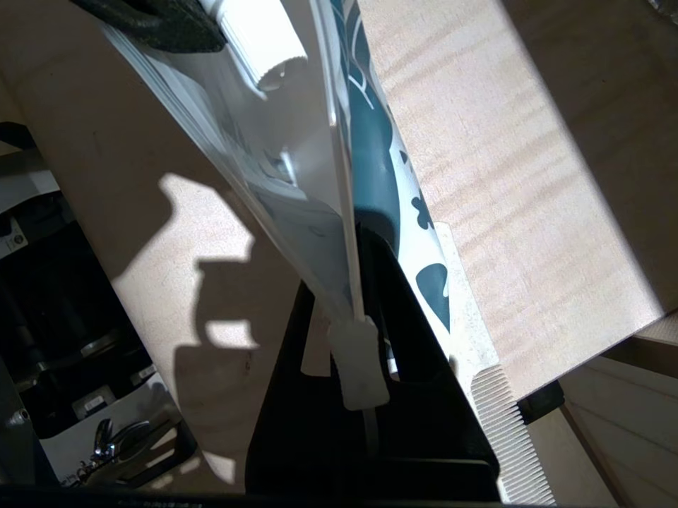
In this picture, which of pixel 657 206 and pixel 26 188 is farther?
pixel 26 188

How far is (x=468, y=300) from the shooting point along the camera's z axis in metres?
0.20

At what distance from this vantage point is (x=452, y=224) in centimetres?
19.6

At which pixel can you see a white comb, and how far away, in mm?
[509,417], 195 mm

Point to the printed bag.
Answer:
(293, 211)

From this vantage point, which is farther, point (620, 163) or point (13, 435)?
point (13, 435)

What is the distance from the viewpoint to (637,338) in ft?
0.67

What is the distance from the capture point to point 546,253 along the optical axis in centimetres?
20.1

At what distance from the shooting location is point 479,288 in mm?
196

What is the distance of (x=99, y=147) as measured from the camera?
0.18 meters

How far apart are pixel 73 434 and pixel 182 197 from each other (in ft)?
2.11

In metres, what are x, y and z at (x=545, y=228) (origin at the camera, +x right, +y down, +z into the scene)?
(0.089, -0.011, 0.201)

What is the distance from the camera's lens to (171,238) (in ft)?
0.60

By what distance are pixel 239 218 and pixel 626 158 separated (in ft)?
0.56

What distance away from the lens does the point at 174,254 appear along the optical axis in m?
0.18

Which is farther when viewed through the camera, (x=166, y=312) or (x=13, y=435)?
(x=13, y=435)

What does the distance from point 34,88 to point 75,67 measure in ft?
0.07

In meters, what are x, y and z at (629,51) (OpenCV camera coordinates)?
(0.128, -0.090, 0.207)
